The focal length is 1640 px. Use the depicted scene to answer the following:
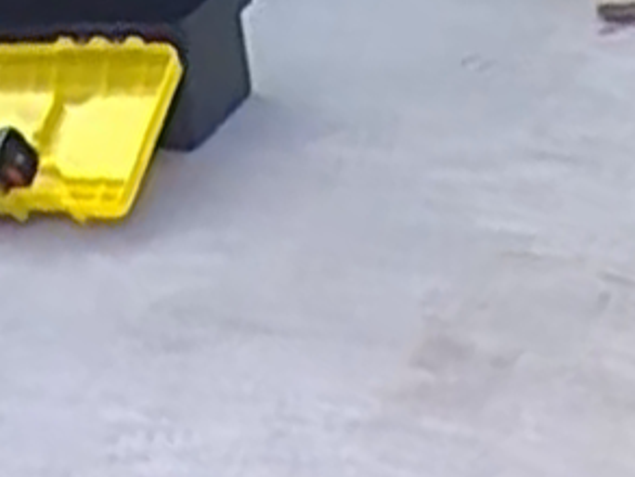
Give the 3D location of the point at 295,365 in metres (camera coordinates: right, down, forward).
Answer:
(-0.019, 0.116, 1.526)

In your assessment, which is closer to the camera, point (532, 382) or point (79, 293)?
point (532, 382)

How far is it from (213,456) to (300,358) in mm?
176

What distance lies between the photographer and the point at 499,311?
4.960 ft

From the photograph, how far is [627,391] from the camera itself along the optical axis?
1390 mm

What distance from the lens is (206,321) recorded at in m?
1.625

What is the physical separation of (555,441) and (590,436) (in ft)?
0.096

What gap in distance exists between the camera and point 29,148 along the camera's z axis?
186.7cm

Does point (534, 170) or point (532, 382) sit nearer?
point (532, 382)

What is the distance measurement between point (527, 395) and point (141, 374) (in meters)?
0.395

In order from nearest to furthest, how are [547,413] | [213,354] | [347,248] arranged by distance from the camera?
[547,413], [213,354], [347,248]

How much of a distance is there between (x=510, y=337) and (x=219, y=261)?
0.371 meters

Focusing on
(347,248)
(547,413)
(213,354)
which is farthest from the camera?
(347,248)

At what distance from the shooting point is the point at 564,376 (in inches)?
55.41

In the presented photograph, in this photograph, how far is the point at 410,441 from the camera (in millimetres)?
1380

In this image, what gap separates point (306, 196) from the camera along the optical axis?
1862 millimetres

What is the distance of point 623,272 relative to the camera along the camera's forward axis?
5.168ft

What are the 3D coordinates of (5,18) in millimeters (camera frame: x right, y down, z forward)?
(-368, -261, 1961)

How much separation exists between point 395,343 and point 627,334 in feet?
0.694

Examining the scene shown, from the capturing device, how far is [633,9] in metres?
2.010

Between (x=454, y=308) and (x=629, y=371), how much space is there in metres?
0.195

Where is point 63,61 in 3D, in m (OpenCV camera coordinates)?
(-0.288, -0.202, 1.885)

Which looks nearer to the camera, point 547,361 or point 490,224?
point 547,361
